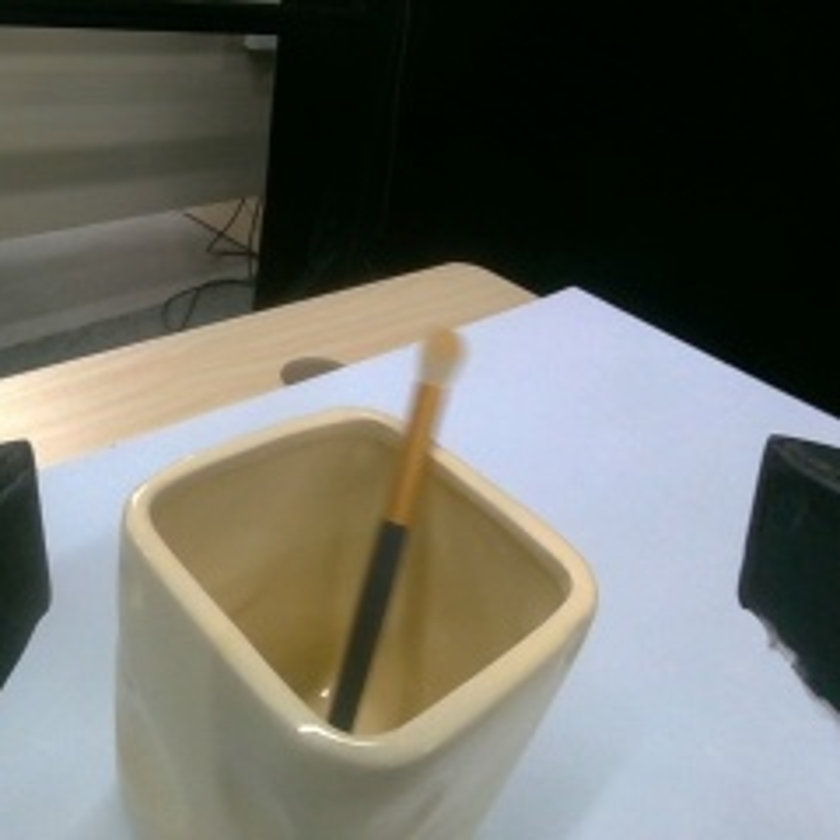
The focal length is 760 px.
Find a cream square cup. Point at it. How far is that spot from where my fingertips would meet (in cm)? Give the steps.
Where the fingertips would meet: pixel (389, 464), depth ≈ 11.2 cm
Cream square cup: pixel (253, 519), depth ≈ 19.4 cm
Forward = object depth − fingertip depth = 19.4 − 11.2 = 8.2 cm
Right of the fingertips ≈ -2.7 cm
Down from the fingertips ≈ 1.9 cm
Straight-line distance = √(forward² + right² + down²) = √(8.2² + (-2.7)² + 1.9²) = 8.8 cm
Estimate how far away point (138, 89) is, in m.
1.462
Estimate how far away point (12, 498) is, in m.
0.082
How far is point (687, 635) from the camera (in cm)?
30.6
